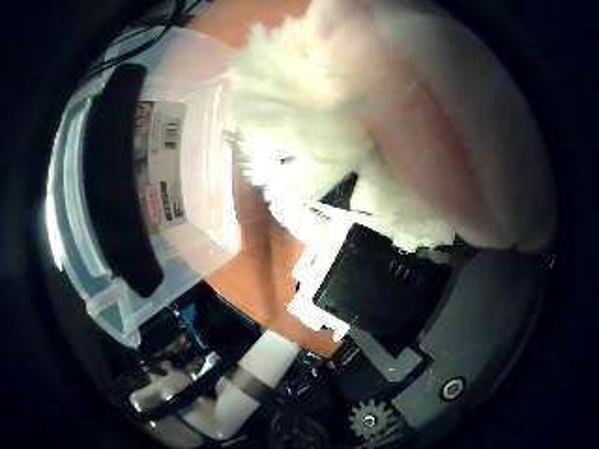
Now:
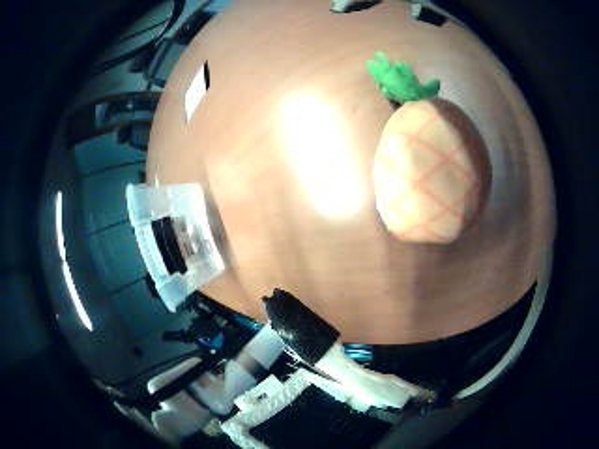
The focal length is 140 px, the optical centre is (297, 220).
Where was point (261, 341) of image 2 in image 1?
[267, 354]
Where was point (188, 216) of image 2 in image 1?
[197, 113]
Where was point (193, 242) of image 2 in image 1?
[189, 188]
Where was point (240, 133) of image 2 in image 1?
out of view
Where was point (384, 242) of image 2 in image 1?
out of view
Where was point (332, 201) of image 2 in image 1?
out of view
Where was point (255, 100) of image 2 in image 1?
out of view
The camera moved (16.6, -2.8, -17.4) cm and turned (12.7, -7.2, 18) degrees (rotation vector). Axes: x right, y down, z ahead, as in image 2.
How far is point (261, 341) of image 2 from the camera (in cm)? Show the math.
In image 1: (267, 354)
Lens distortion: too large to triangulate
Depth by eye ≈ 32.8 cm
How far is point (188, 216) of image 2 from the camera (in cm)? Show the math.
In image 1: (197, 113)
Lens distortion: too large to triangulate
Depth by eye ≈ 27.6 cm
